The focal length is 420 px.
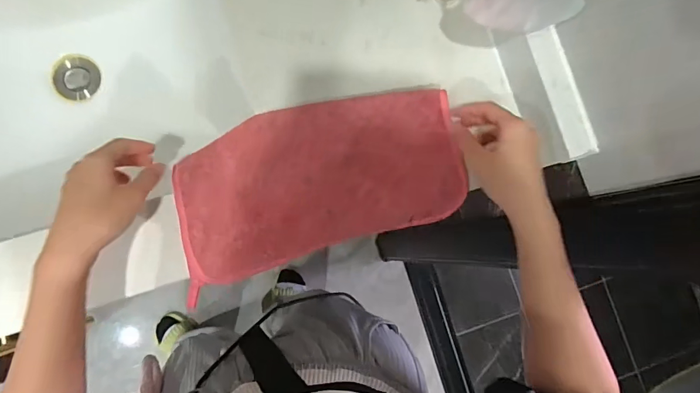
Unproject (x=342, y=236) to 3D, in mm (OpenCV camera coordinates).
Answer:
(-8, 40, 406)

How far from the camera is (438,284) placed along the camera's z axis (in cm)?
129.9

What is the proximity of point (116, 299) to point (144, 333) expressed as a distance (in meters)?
0.12

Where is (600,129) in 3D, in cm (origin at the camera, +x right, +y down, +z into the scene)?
(23.3, -6.3, 40.3)

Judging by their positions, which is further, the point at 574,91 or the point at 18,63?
the point at 18,63

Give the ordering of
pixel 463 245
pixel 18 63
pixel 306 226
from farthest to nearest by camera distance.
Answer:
pixel 463 245 → pixel 18 63 → pixel 306 226

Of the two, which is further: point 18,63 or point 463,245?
point 463,245

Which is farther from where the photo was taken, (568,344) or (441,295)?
(441,295)

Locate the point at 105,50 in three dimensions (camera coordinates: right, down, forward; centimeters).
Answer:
(-33.5, -19.9, 55.3)

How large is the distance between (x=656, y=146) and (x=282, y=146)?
1.059ft

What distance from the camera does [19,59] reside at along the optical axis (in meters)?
0.54

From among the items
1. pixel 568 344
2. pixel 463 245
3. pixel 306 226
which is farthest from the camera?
pixel 463 245

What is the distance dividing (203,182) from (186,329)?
2.873 ft

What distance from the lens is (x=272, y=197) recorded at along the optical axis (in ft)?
1.30

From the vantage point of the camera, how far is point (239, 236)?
385 mm

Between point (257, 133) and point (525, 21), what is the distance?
25.4 centimetres

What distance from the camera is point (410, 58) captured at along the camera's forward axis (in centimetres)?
45.4

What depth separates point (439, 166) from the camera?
1.417ft

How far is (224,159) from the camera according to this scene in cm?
40.1

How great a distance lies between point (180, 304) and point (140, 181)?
3.074 ft

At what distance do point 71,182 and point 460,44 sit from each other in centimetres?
39.8

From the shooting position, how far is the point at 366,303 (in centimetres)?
127.0

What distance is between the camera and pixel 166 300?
1.14m
